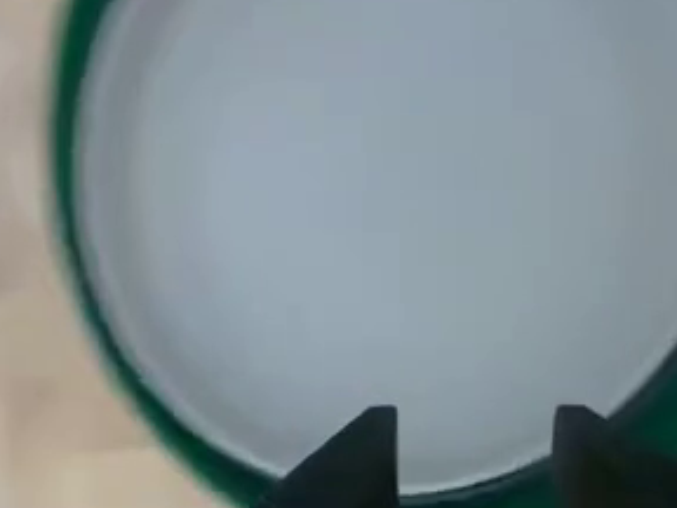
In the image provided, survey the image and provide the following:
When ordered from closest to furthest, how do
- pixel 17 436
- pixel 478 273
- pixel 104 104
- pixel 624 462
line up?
pixel 624 462 < pixel 478 273 < pixel 104 104 < pixel 17 436

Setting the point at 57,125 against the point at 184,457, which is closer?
the point at 184,457

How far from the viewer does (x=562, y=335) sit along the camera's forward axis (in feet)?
0.615

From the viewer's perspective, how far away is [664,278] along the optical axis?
17.5 centimetres

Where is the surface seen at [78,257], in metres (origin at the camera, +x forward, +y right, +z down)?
(0.234, -0.077, 0.002)

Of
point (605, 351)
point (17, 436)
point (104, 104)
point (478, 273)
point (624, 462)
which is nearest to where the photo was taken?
point (624, 462)

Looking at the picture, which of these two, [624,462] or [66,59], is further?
[66,59]

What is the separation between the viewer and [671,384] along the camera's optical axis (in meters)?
0.175

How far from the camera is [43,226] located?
1.006 feet

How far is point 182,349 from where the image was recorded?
8.59 inches

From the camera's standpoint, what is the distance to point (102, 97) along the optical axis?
23.7 cm

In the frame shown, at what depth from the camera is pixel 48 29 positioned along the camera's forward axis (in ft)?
1.050

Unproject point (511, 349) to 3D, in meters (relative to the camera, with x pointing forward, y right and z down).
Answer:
(0.194, 0.045, 0.025)

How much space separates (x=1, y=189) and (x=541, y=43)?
22.1 centimetres

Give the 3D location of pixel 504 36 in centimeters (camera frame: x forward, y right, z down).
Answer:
(20.8, 4.5, -5.8)

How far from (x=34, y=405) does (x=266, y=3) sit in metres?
0.174

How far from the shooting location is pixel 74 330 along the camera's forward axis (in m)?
0.294

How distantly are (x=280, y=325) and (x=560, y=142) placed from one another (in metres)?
0.093

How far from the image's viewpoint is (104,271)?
224 millimetres

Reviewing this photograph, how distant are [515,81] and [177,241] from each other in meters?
0.107

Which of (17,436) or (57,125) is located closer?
(57,125)

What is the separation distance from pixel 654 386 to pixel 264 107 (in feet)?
0.445

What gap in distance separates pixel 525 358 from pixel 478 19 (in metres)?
0.093
